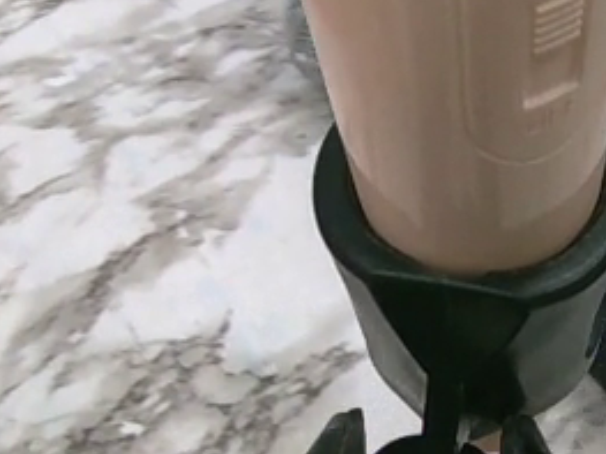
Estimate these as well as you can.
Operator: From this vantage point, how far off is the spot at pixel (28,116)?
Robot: ~44.3 cm
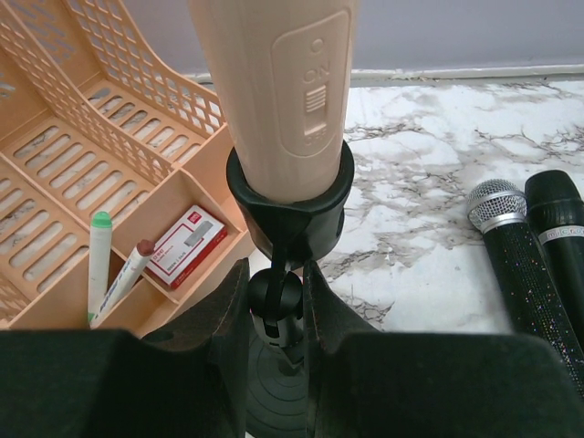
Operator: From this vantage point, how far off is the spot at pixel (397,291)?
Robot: ~32.7 cm
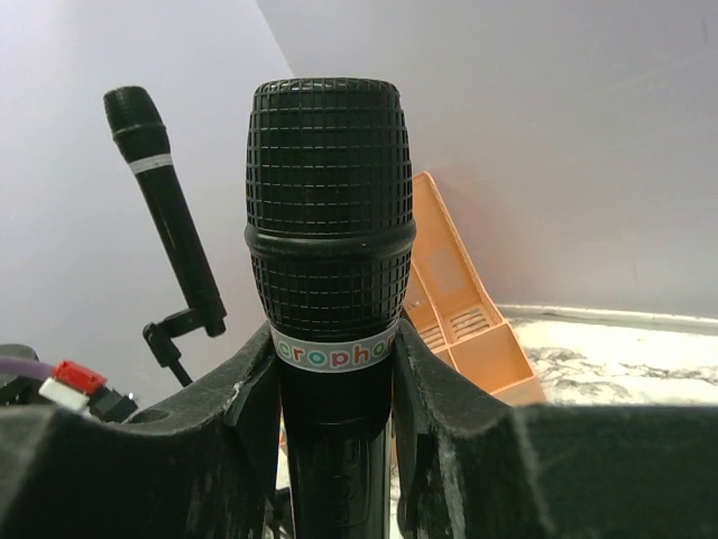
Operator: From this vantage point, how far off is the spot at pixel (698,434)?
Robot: ~3.2 cm
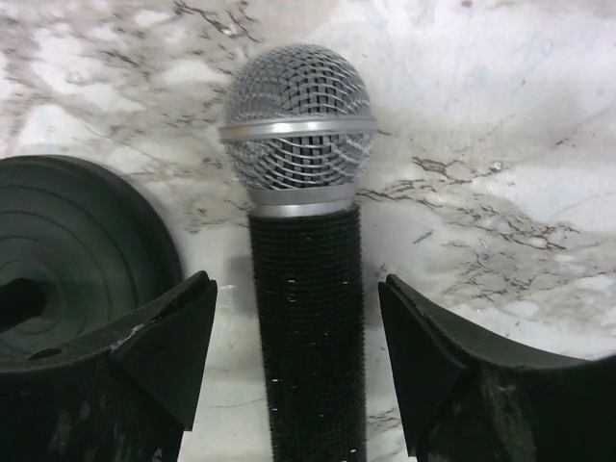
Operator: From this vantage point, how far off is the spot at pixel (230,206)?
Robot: ~15.9 cm
